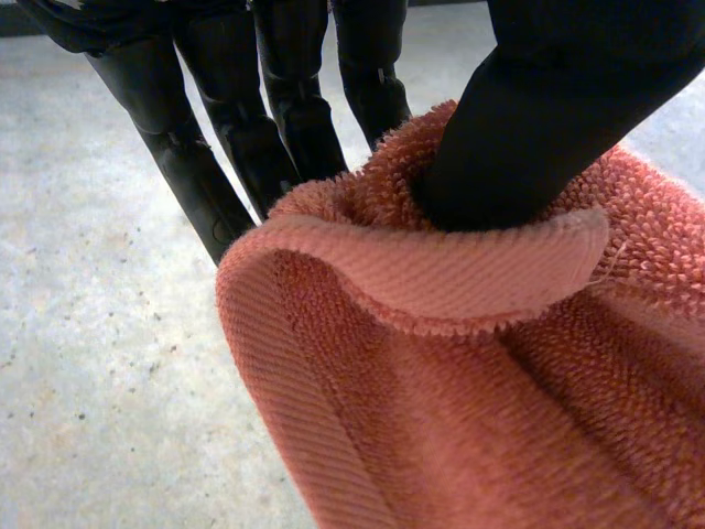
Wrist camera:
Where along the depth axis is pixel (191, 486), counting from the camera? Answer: ~548 mm
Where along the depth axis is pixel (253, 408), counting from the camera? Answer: ~619 mm
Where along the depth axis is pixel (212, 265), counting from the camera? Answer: ~757 mm
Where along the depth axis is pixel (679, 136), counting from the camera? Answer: ~1321 mm
